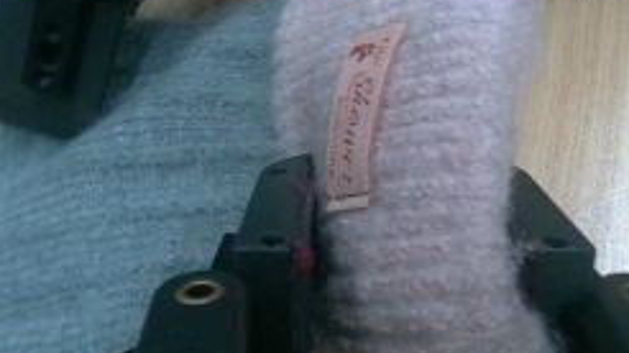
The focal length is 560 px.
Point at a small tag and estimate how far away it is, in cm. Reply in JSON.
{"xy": [366, 67], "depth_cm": 9.3}
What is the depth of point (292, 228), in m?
0.08
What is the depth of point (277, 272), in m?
0.07
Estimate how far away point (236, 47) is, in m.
0.13
